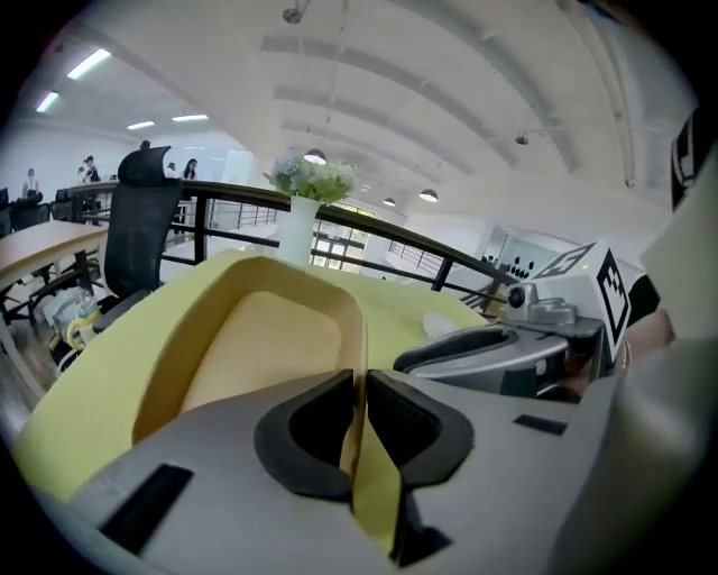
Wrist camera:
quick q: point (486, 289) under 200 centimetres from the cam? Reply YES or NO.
NO
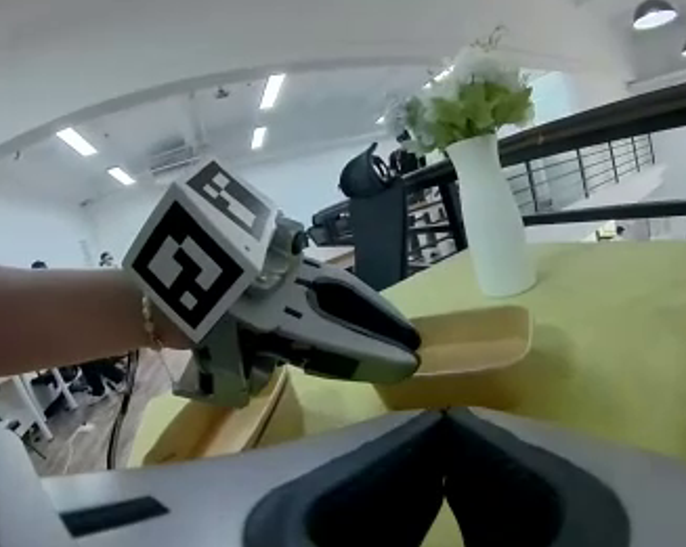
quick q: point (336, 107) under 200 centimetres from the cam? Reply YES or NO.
NO
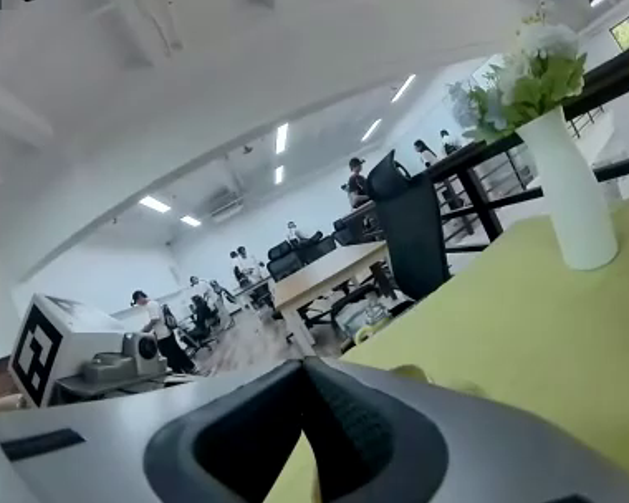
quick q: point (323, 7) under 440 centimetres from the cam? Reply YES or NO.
YES
